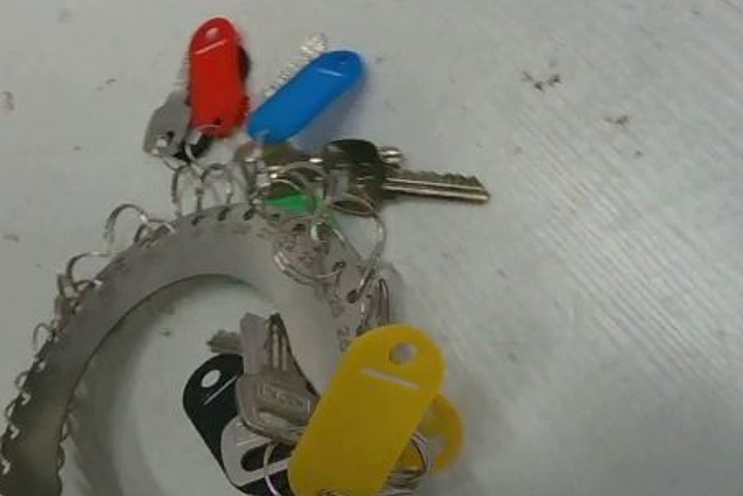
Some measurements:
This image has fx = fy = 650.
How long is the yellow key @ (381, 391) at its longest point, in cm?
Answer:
4.1 centimetres
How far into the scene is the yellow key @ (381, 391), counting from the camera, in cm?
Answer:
13.7 centimetres
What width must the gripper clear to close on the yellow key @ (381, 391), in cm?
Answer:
2.1 centimetres
